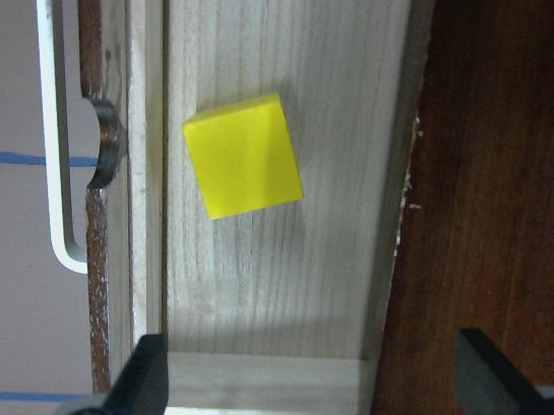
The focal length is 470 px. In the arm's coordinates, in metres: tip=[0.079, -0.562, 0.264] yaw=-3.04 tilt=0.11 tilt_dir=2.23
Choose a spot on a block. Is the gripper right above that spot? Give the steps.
Block: at (240, 147)
Going straight down, the gripper lands at: (280, 224)
Gap right in the image ≈ -0.023 m
Gap up in the image ≈ 0.055 m
Image right, in the arm's axes = (cos(yaw), sin(yaw)) = (cos(-3.04), sin(-3.04)) = (-0.995, -0.101)
Image up, in the arm's axes = (-sin(yaw), cos(yaw)) = (0.101, -0.995)
Move = gap right × image right + gap up × image up = -0.023 × (-0.995, -0.101) + 0.055 × (0.101, -0.995) = (0.028, -0.052) m
Target = tip + move = (0.079, -0.562) + (0.028, -0.052) = (0.107, -0.614) m
Distance to move = √(0.028² + (-0.052)²) = 0.059 m
Lined up (within 0.02 m)? 0.059 ≥ 0.02, so no
